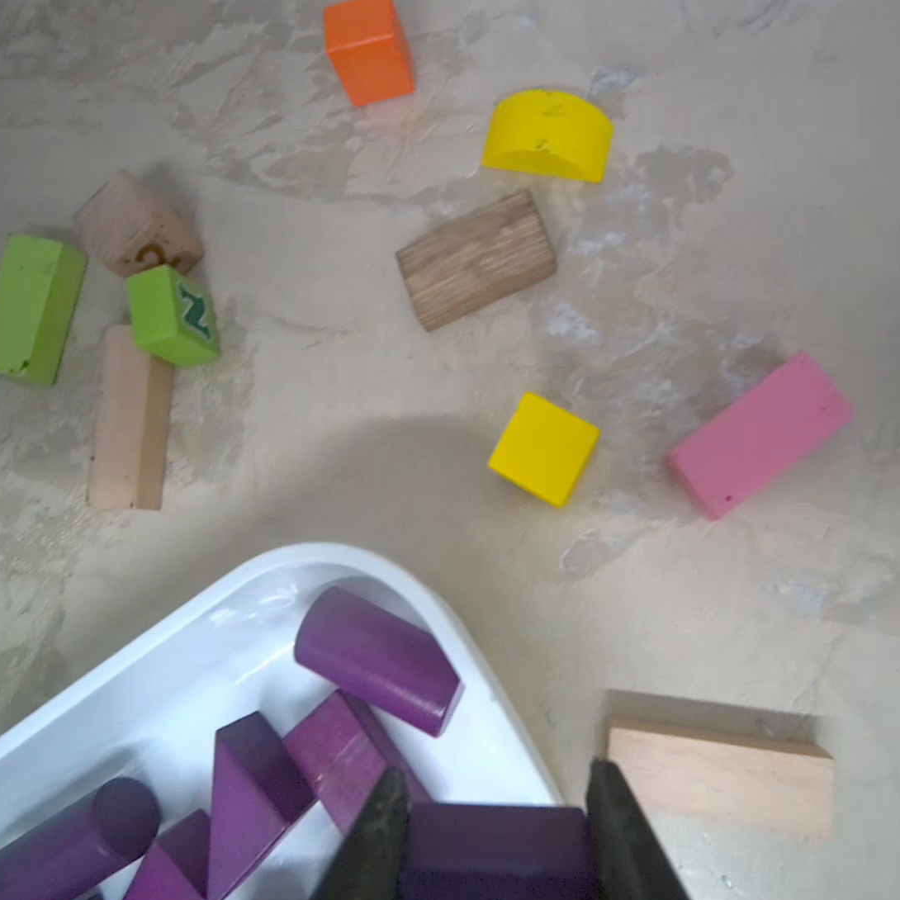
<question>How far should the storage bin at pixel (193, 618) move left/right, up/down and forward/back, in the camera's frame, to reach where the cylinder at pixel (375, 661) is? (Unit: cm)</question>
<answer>5.3 right, 2.0 down, 2.3 forward</answer>
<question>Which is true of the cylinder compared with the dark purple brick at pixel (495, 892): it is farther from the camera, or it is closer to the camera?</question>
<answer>farther</answer>
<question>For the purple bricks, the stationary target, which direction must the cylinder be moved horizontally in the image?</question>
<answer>left</answer>
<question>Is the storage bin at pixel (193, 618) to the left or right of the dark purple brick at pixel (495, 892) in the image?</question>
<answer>left</answer>
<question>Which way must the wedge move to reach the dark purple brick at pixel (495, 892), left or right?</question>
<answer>right</answer>
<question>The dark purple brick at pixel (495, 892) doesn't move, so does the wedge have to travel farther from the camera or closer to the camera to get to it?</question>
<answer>closer</answer>
